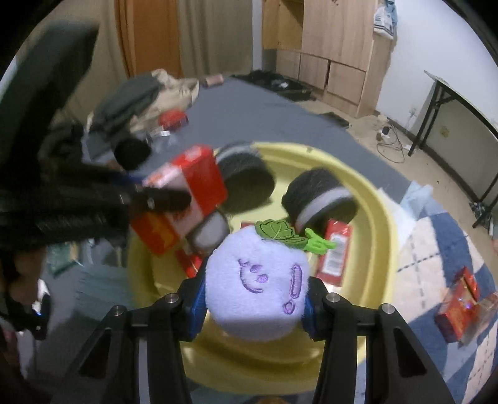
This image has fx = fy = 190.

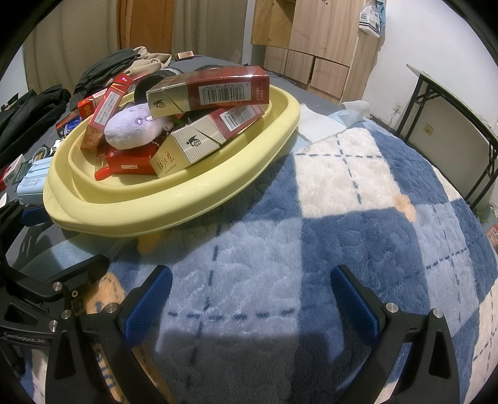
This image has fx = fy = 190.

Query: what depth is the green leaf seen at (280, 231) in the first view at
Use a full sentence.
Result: Looking through the camera, the green leaf seen at (280, 231) in the first view is about 10.7 cm away.
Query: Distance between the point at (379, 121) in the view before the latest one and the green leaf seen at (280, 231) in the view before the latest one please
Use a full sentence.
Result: The straight-line distance between the point at (379, 121) in the view before the latest one and the green leaf seen at (280, 231) in the view before the latest one is 200.6 cm.
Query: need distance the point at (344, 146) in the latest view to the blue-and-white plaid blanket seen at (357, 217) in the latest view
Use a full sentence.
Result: The 3D distance between the point at (344, 146) in the latest view and the blue-and-white plaid blanket seen at (357, 217) in the latest view comes to 9.9 cm.
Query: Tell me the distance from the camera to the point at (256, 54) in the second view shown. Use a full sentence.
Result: The point at (256, 54) in the second view shown is at a depth of 179.5 cm.
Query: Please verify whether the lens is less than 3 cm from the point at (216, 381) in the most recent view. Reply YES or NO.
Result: NO
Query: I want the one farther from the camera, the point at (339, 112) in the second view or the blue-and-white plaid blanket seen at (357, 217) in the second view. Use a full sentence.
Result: Given the point at (339, 112) in the second view and the blue-and-white plaid blanket seen at (357, 217) in the second view, the farther one from the lens is the point at (339, 112) in the second view.
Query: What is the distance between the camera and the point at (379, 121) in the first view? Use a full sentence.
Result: The distance from the camera to the point at (379, 121) in the first view is 142.1 cm.
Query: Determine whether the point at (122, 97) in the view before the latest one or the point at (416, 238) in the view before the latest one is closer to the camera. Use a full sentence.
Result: Depth-wise, of the point at (122, 97) in the view before the latest one and the point at (416, 238) in the view before the latest one, the nearer is the point at (416, 238) in the view before the latest one.
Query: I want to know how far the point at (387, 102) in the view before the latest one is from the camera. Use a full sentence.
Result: In camera coordinates, the point at (387, 102) in the view before the latest one has a depth of 136.6 cm.
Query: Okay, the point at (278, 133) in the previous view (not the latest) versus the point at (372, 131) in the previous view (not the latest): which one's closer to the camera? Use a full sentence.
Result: Between the point at (372, 131) in the previous view (not the latest) and the point at (278, 133) in the previous view (not the latest), the nearer to the camera turns out to be the point at (278, 133) in the previous view (not the latest).
